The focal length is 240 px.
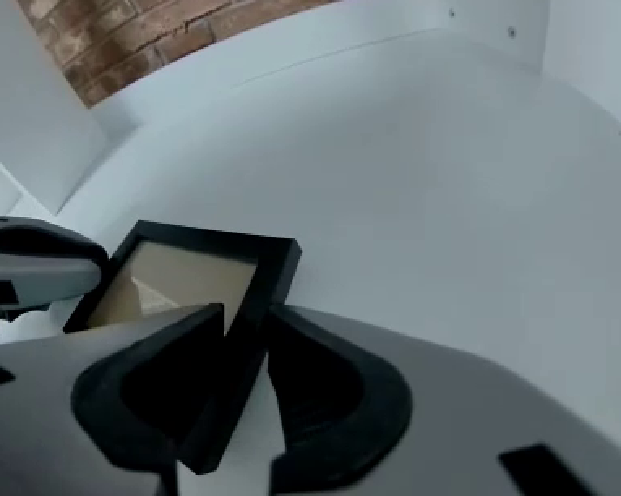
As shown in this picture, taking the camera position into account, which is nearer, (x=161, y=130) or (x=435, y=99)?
(x=435, y=99)

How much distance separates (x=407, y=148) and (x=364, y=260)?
10.7 centimetres

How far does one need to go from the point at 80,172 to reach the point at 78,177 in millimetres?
11

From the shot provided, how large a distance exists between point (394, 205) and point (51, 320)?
1.055ft

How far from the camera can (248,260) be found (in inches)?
5.55

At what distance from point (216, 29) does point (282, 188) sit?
0.41m

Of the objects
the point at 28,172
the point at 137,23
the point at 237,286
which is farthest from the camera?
the point at 137,23

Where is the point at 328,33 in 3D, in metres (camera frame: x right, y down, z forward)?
(0.050, -0.343, 0.312)

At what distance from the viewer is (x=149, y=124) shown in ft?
1.13

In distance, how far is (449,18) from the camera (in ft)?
0.96

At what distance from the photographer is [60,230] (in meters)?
0.14

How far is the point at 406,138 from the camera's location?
0.20 meters

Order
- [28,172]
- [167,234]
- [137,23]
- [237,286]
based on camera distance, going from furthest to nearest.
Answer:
[137,23] → [28,172] → [167,234] → [237,286]

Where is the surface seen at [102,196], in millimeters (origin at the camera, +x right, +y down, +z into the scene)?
(-271, -55, 245)

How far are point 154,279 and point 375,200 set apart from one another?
0.531ft

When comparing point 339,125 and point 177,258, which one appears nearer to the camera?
point 177,258

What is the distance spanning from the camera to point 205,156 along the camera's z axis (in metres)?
0.24

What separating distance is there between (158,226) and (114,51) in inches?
18.47

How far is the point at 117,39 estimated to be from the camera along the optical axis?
26.7 cm

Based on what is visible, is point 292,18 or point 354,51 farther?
point 354,51

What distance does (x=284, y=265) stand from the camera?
0.14 meters

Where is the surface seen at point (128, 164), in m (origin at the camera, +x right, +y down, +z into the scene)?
(-0.262, -0.112, 0.277)

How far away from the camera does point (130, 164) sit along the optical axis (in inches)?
10.85
